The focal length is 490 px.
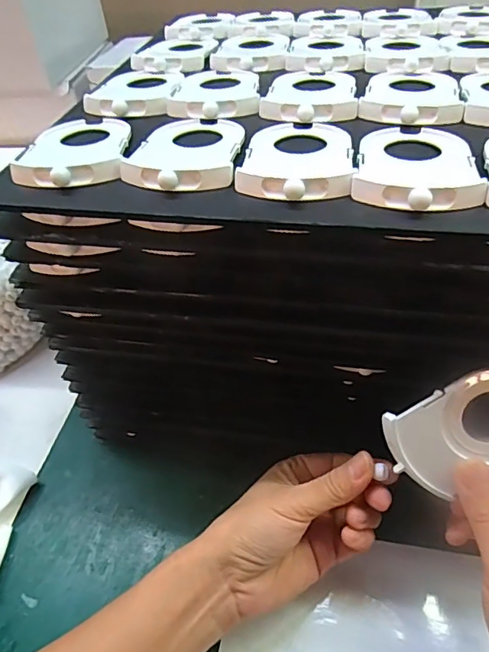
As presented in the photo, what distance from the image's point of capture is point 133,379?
14.22 inches

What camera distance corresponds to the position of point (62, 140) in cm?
29.5

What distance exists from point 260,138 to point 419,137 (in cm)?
8.7

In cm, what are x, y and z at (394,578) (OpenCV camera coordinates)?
(10.1, 17.0, 32.9)

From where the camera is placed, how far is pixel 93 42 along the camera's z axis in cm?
77.0

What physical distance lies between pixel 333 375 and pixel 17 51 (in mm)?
613

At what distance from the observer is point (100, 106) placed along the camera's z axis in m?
0.32

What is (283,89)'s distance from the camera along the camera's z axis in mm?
323

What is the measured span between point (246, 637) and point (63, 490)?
178 mm

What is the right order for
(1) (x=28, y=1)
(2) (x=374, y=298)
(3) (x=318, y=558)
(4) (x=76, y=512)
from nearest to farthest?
1. (2) (x=374, y=298)
2. (3) (x=318, y=558)
3. (4) (x=76, y=512)
4. (1) (x=28, y=1)

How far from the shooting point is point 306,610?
32.4cm

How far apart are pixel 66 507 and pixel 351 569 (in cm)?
21.7

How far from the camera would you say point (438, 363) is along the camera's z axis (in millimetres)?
288

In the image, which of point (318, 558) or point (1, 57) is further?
point (1, 57)

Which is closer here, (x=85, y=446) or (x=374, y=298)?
(x=374, y=298)

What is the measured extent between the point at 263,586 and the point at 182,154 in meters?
0.25

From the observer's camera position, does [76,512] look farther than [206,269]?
Yes

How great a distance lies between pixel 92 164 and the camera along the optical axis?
0.840 feet

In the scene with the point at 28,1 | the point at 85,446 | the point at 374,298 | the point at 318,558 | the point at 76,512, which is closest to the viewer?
the point at 374,298

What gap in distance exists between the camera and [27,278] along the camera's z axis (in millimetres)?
299

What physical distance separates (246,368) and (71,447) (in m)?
0.20

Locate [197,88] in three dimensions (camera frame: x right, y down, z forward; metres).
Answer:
(-0.032, -0.163, 0.337)

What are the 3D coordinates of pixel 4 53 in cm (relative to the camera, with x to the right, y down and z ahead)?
(-31.4, -35.7, 64.1)
